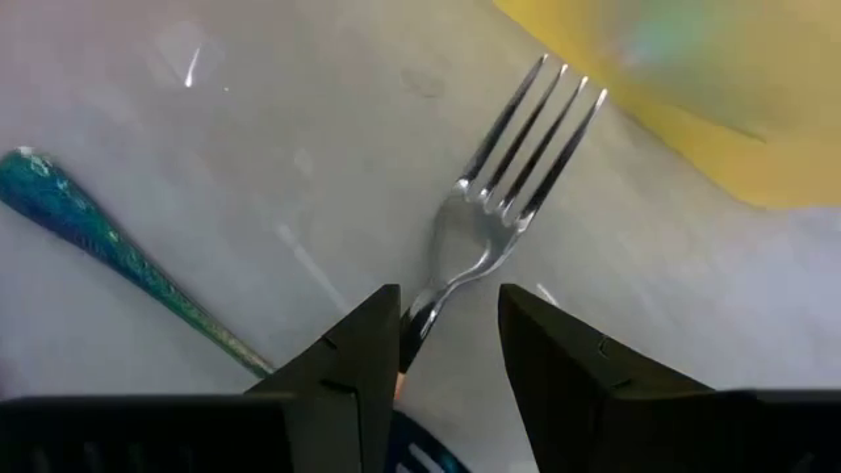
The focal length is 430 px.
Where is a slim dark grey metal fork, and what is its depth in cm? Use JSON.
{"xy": [480, 229], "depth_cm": 12.1}
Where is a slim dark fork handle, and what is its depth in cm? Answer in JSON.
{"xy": [40, 191], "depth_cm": 12.4}
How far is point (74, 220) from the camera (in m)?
0.124
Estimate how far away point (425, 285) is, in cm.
11.9
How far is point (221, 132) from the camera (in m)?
0.131
